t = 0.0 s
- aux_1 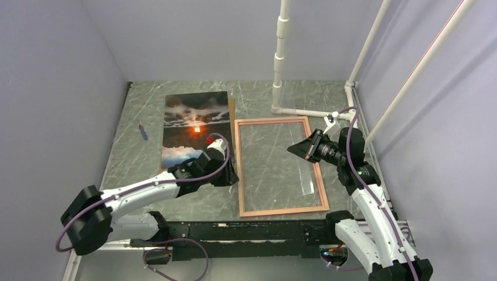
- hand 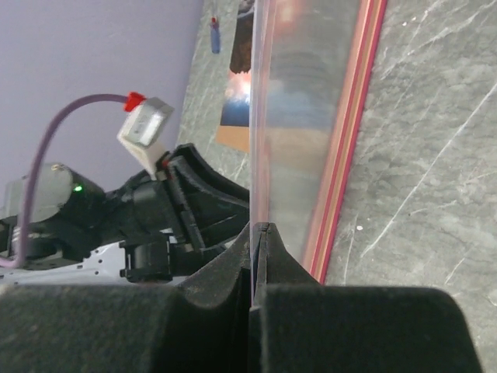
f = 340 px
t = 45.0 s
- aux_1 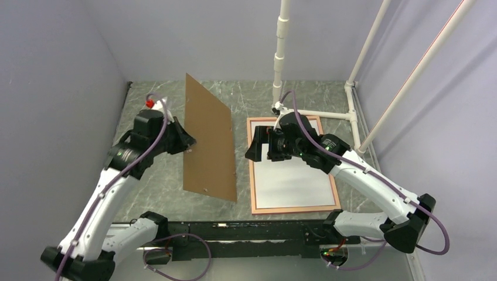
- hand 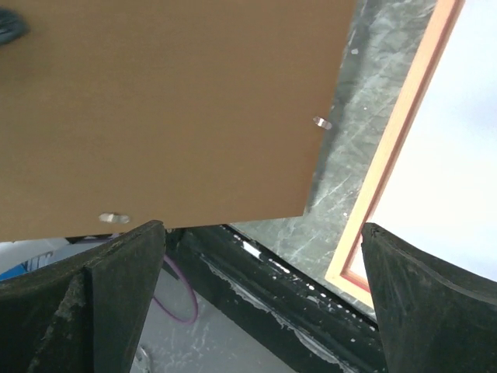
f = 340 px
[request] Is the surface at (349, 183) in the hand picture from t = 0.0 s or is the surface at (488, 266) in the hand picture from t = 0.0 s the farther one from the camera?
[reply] The surface at (349, 183) in the hand picture from t = 0.0 s
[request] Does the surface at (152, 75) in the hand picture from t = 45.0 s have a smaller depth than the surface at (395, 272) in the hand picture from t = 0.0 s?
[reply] Yes
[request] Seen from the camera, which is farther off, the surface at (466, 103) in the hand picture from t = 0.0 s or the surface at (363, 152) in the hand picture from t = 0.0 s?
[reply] The surface at (363, 152) in the hand picture from t = 0.0 s
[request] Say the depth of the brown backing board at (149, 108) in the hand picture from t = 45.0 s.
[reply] 26.7 cm
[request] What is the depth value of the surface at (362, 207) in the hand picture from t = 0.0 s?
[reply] 37.3 cm
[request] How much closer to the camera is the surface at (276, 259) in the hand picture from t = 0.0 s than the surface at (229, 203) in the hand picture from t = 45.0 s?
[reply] 24.6 cm
